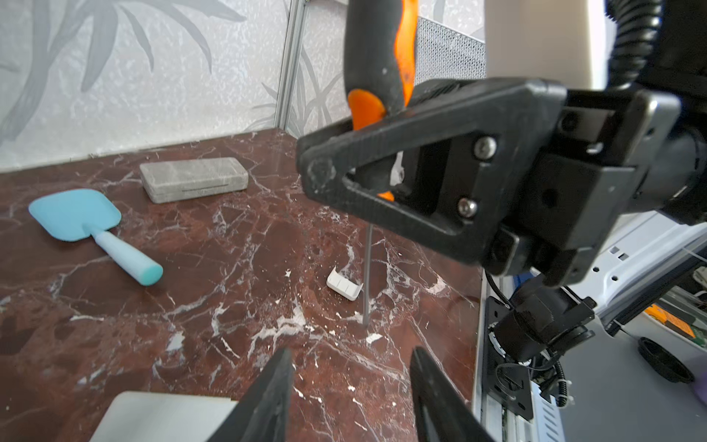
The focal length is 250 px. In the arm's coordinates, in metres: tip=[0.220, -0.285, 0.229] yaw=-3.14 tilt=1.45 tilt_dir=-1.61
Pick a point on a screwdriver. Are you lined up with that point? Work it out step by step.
Screwdriver: pixel (381, 22)
Where the gripper would land, going straight down: below the image
Offset right in the image ≈ -0.020 m
Offset up in the image ≈ 0.042 m
Image right, in the arm's axes = (cos(yaw), sin(yaw)) = (cos(-3.14), sin(-3.14)) = (-1.000, -0.002)
Image up, in the arm's axes = (-sin(yaw), cos(yaw)) = (0.002, -1.000)
Move = offset right * image right + offset up * image up = -0.020 * (-1.000, -0.002) + 0.042 * (0.002, -1.000) = (0.020, -0.042) m
New position = tip + move = (0.220, -0.285) + (0.020, -0.042) = (0.240, -0.327) m
Length of the move = sqrt(0.020^2 + (-0.042)^2) = 0.047 m
Lined up (within 0.02 m)? 0.047 >= 0.02, so no
